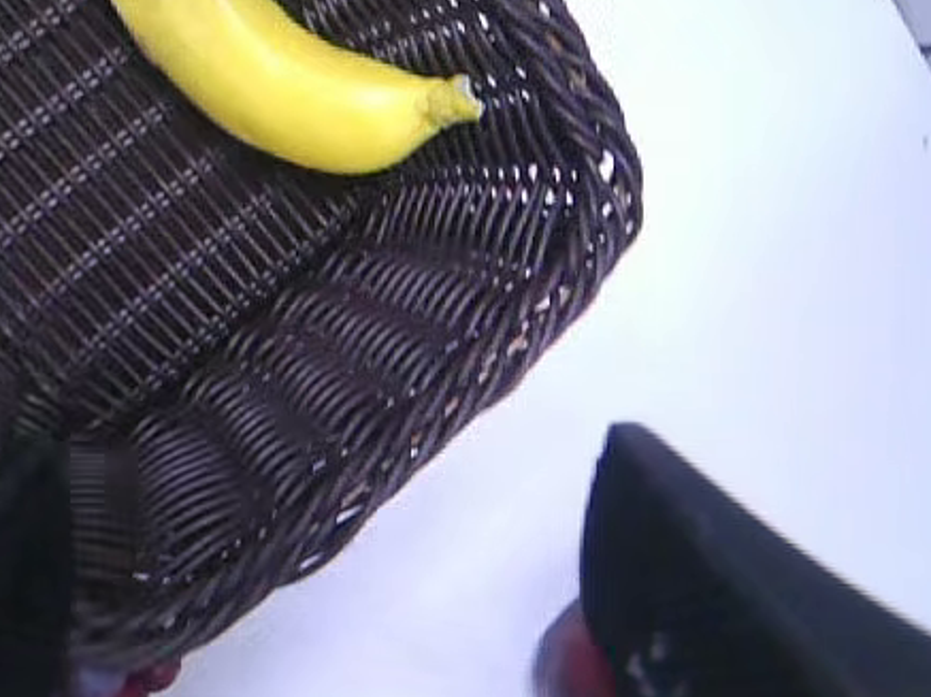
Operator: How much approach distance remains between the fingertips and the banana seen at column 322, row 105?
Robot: approx. 15.9 cm
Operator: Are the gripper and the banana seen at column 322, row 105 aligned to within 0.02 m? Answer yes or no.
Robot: yes
